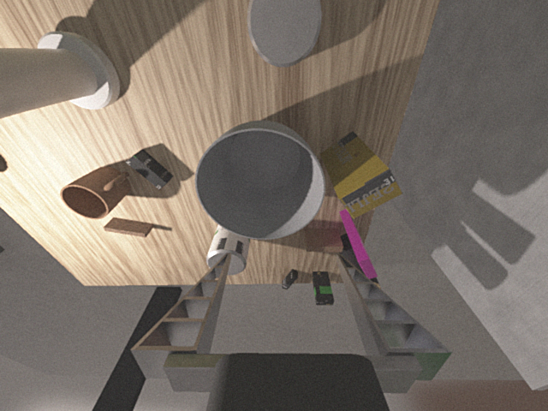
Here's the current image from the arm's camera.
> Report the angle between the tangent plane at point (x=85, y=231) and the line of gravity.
around 90°
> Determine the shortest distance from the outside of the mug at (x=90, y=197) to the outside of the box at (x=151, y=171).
around 1.5 centimetres
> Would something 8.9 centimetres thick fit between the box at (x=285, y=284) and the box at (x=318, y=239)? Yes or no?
yes
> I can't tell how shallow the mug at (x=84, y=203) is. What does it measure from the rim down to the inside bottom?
around 6.5 centimetres
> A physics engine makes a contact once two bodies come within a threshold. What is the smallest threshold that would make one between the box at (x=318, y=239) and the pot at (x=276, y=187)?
around 10.7 centimetres
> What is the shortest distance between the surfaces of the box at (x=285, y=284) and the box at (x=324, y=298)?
around 4.1 centimetres
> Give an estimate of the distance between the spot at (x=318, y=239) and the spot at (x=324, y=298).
around 16.8 centimetres
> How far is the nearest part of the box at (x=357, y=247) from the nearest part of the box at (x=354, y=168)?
around 10.0 centimetres
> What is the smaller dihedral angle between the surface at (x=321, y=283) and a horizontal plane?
around 90°
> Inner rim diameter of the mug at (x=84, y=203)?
around 6.6 centimetres
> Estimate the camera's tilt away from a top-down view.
around 37°
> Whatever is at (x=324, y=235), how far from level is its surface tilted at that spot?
around 90°
